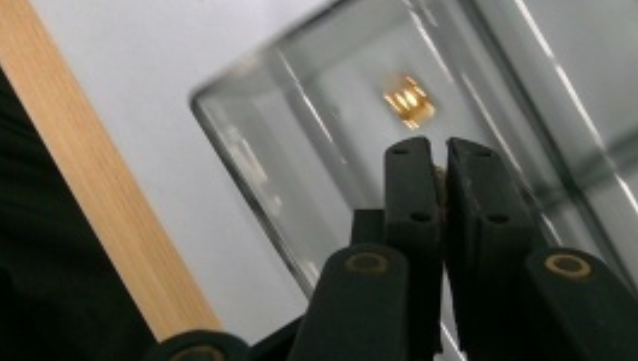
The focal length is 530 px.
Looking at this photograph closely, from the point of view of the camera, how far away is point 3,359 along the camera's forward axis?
0.743ft

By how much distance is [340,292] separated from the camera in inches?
2.58

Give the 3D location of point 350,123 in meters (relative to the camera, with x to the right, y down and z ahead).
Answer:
(0.009, -0.016, 0.145)

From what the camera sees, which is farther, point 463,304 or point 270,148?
point 270,148

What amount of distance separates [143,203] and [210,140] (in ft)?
0.143

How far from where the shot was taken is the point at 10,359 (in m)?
0.228

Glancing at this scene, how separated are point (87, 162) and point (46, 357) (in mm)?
99

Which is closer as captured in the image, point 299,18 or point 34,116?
point 299,18

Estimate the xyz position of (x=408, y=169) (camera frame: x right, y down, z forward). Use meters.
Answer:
(0.016, -0.002, 0.091)

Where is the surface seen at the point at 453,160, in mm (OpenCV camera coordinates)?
(25, -4, 94)

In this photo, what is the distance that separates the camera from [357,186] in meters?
0.148

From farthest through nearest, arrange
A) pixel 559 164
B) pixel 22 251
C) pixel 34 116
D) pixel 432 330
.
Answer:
pixel 22 251, pixel 34 116, pixel 559 164, pixel 432 330

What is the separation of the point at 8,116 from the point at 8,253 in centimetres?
5.7

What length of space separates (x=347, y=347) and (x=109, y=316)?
20.2 cm

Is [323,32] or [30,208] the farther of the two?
[30,208]

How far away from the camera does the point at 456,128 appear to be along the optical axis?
138mm

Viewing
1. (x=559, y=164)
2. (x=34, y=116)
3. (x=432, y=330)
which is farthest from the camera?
(x=34, y=116)

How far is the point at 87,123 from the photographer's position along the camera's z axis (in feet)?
0.604

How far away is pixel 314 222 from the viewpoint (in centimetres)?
15.3

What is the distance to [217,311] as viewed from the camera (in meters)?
0.166

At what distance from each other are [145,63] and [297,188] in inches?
2.23

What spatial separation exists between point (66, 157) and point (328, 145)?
0.097 meters

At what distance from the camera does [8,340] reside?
23.0 cm
